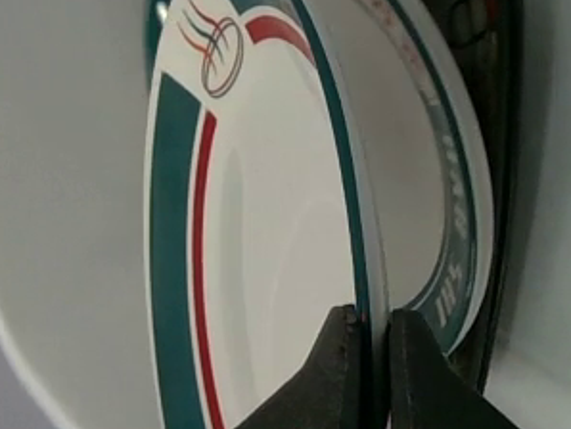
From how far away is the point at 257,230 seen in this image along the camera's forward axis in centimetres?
27.2

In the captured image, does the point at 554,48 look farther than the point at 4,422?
No

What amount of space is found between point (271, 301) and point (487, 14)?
0.402 ft

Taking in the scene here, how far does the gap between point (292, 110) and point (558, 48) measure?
0.089 meters

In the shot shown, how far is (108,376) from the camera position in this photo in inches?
14.30

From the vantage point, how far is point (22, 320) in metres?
0.387

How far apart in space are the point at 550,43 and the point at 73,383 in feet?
0.853

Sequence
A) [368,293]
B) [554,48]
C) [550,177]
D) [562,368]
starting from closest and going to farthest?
[368,293] < [554,48] < [550,177] < [562,368]

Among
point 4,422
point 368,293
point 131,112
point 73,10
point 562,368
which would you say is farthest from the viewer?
point 4,422

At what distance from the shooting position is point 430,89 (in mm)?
228

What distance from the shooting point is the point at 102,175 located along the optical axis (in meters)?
0.380

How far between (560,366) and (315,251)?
120 millimetres

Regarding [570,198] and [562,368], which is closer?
[570,198]

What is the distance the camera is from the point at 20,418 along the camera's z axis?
26.98 inches

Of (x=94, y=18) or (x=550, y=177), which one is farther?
(x=94, y=18)

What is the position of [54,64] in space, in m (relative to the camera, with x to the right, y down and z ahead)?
(-0.100, -0.066, 0.345)

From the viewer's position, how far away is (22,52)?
335 mm

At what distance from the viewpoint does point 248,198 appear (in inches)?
10.82

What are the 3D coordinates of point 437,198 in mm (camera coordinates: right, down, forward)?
(51, -5, 246)

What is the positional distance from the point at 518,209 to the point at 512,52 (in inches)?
3.02

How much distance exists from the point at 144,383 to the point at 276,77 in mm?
184

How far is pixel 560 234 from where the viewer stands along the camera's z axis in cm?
26.3

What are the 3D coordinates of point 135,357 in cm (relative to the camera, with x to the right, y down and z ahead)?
(-7.0, 6.8, 36.9)
